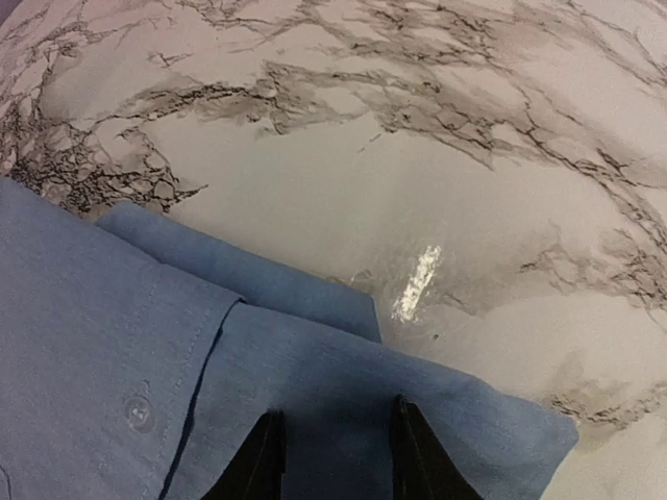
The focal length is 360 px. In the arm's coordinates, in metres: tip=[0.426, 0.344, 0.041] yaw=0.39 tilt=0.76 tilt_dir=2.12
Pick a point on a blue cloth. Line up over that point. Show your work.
Blue cloth: pixel (112, 346)
Going straight down, the gripper lands at: (328, 429)
Gap right in the picture ~ -0.072 m
Gap up in the picture ~ 0.022 m
Picture right, in the arm's axes = (cos(yaw), sin(yaw)) = (cos(0.39), sin(0.39)) = (0.925, 0.380)
Picture up, in the arm's axes = (-sin(yaw), cos(yaw)) = (-0.380, 0.925)
Move = gap right * picture right + gap up * picture up = -0.072 * (0.925, 0.380) + 0.022 * (-0.380, 0.925) = (-0.075, -0.007) m
Target = tip + move = (0.426, 0.344) + (-0.075, -0.007) = (0.351, 0.337) m
Length of the move = sqrt((-0.075)**2 + (-0.007)**2) = 0.075 m
Already lined up (within 0.02 m)? 0.075 >= 0.02, so no
